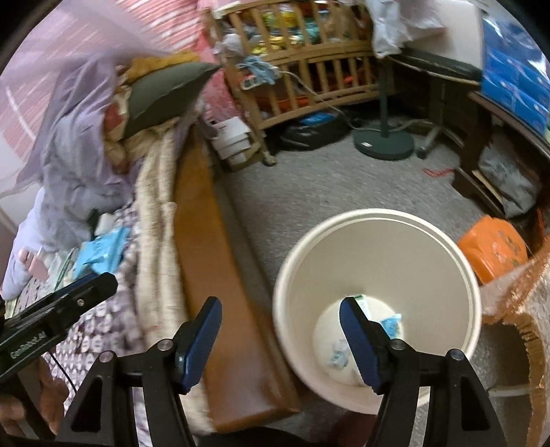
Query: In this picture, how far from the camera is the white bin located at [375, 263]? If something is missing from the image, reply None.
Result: 36.2 cm
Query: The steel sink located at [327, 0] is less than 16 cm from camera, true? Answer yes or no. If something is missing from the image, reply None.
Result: None
